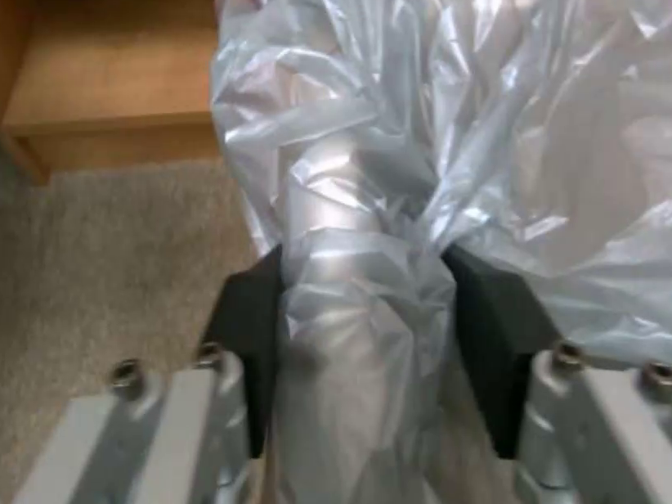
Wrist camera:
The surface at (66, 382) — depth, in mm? Approximately 348mm.
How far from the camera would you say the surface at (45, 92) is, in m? Its depth is about 0.383m.
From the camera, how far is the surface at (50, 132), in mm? It's roughly 379mm from the lens.
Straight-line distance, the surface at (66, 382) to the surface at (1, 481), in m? I'd say 0.070m.
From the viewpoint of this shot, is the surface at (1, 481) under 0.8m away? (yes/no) yes
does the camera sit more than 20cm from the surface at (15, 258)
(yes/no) yes
